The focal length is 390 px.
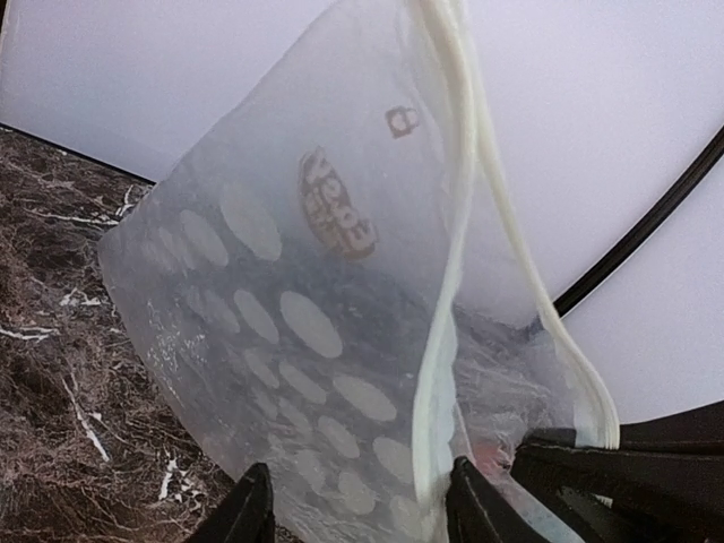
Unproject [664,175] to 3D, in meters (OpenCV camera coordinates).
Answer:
(0.651, -0.202, 0.608)

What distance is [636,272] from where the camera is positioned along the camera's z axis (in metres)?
0.69

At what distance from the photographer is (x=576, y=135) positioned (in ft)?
1.80

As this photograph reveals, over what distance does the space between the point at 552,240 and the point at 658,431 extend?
27.84 inches

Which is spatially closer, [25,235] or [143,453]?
[143,453]

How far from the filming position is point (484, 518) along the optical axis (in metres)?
0.06

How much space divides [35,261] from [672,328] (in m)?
1.01

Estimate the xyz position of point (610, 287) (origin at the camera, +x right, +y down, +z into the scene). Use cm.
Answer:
(58.0, 3.3, 73.9)

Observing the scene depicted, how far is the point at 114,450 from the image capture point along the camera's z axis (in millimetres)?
261

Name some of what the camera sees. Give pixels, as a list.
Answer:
- zip-top bag (283, 317)

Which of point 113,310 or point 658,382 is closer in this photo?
point 113,310

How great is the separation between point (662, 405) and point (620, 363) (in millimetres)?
135

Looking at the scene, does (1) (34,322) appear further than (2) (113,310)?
No

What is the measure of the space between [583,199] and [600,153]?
0.10m

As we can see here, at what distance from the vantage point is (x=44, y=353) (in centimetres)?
27.3

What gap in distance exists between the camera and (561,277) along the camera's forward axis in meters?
0.77

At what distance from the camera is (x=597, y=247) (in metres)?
0.72

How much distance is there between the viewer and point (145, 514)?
24.0 cm
